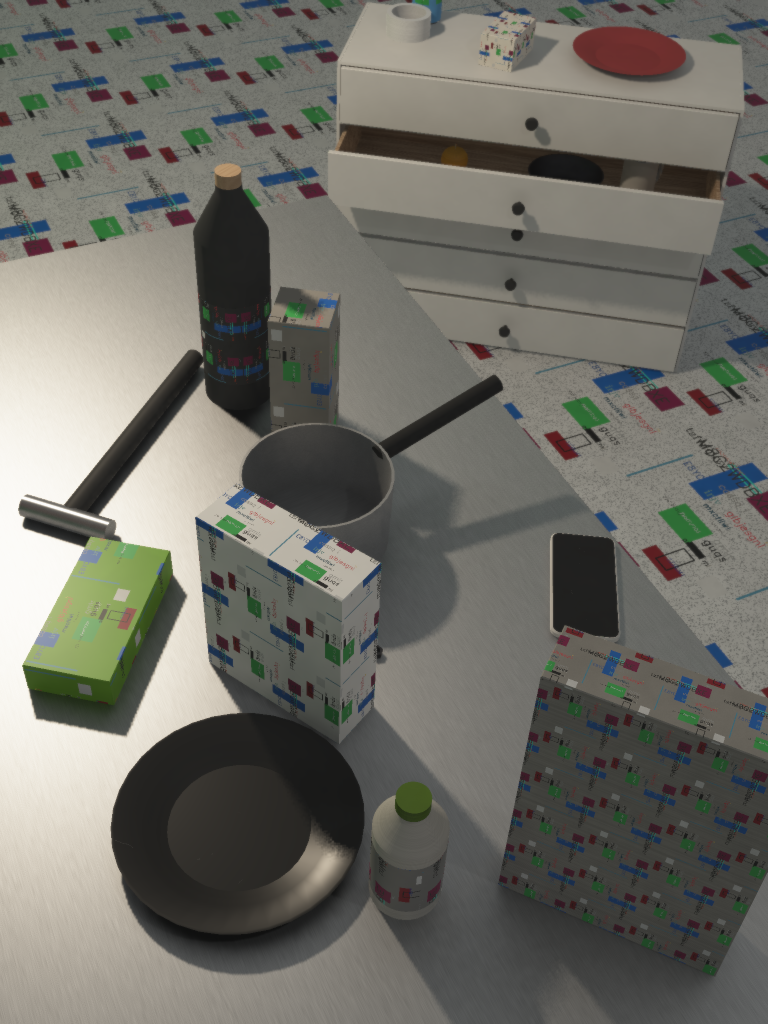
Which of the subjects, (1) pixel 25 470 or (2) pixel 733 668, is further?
(2) pixel 733 668

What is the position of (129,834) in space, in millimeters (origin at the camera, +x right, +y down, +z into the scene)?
(-229, 290, 1107)

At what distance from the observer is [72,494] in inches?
55.40

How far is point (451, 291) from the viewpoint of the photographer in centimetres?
291.8

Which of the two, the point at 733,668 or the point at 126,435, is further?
the point at 733,668

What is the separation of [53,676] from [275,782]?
0.810 feet

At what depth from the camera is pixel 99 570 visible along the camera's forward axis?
1.304 metres

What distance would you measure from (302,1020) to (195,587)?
1.619 ft

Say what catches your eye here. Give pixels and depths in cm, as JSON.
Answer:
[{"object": "hammer", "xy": [110, 462], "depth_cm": 144.7}, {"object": "bottle", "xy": [408, 853], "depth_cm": 100.5}]

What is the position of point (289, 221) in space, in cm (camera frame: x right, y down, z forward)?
(-14.5, -44.6, 188.7)

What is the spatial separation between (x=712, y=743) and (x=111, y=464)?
833mm

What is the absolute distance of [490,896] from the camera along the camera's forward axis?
109.5 centimetres

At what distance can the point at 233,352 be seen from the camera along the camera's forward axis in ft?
4.915

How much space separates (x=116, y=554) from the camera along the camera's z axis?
1322mm

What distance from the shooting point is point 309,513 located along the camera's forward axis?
4.682 ft

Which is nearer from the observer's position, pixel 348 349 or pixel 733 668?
pixel 348 349

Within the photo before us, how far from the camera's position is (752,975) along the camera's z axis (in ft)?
3.450

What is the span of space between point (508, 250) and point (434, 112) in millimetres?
365
